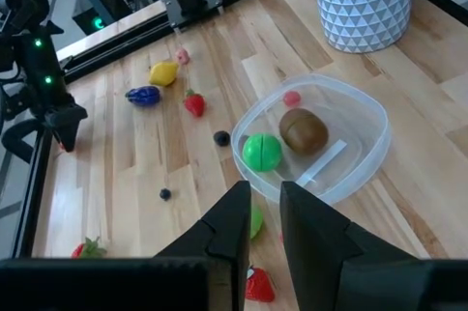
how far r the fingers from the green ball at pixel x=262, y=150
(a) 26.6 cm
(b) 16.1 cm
a
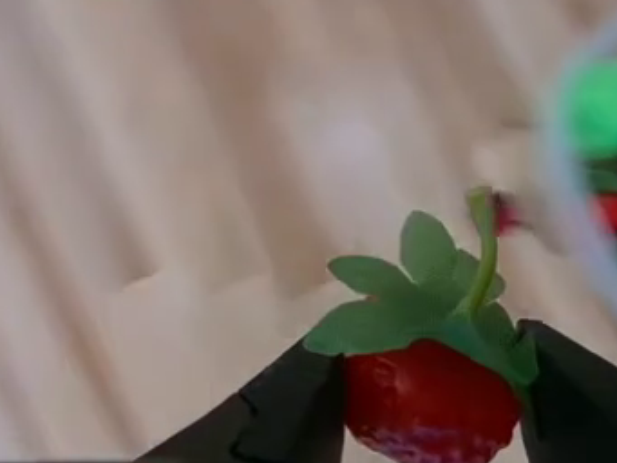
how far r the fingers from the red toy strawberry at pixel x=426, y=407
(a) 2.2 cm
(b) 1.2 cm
a
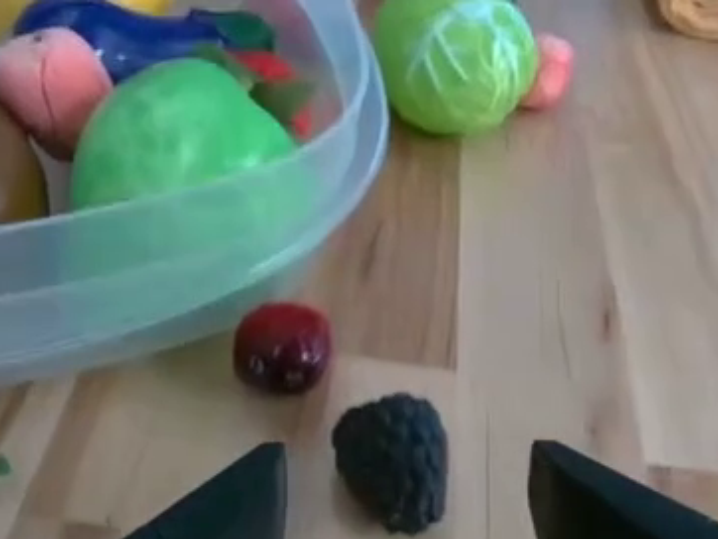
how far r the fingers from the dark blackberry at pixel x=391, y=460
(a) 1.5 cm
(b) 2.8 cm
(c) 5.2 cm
a
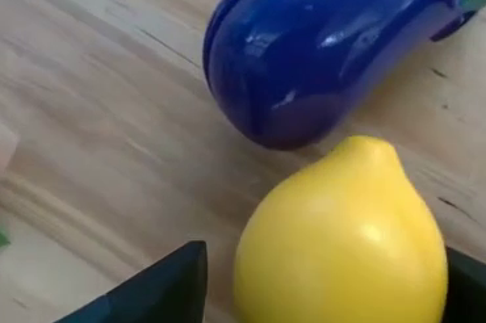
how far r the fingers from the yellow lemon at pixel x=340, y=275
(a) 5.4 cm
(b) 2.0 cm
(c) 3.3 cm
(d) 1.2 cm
c
